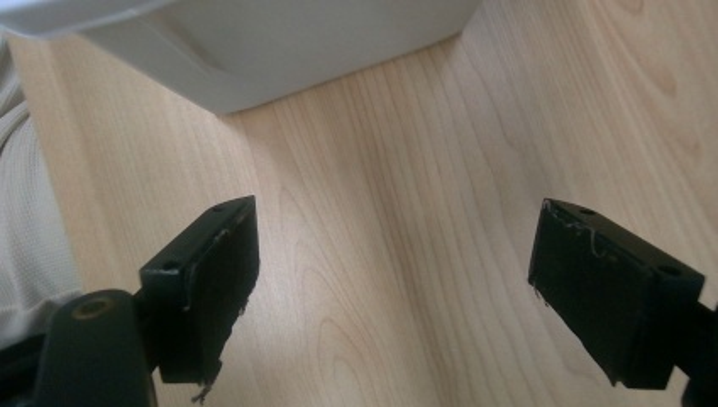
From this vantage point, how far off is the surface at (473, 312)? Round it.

approximately 20 centimeters

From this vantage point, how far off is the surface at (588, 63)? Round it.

approximately 20 centimeters

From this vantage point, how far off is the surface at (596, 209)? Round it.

approximately 20 centimeters

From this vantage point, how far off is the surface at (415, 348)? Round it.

approximately 20 centimeters

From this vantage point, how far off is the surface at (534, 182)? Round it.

approximately 20 centimeters

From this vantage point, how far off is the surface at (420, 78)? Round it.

approximately 20 centimeters

